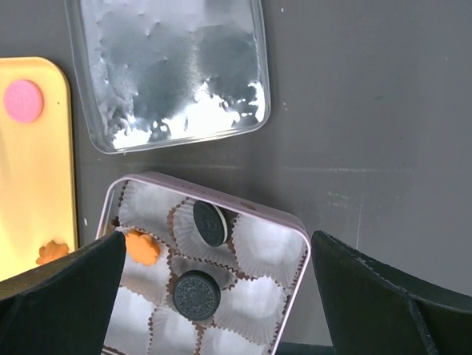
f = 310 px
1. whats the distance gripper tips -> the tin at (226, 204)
Around 11.5 cm to the tin at (226, 204).
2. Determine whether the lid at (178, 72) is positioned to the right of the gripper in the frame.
no
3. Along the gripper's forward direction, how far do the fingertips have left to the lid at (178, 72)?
20.7 cm more.
